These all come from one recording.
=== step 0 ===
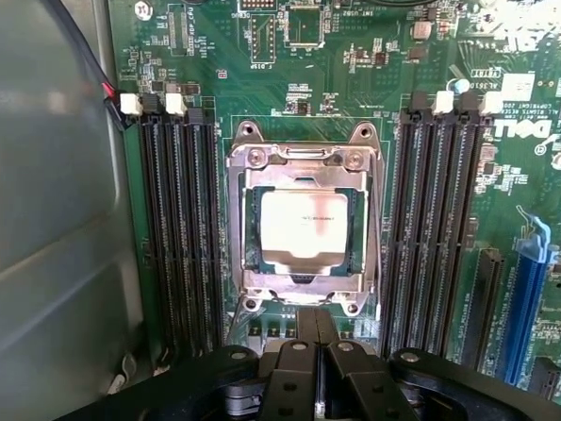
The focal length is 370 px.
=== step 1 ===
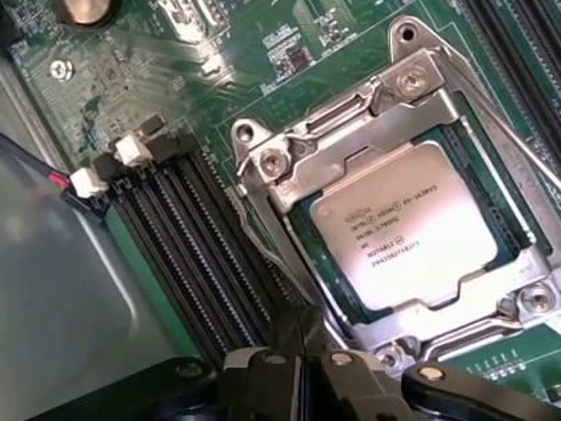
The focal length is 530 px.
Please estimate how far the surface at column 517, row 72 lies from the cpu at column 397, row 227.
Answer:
5.2cm
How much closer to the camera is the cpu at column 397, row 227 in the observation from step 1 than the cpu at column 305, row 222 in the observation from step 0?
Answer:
3.1cm
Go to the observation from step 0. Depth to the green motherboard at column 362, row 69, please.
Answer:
16.8cm
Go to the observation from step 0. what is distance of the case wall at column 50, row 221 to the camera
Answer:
14.0cm
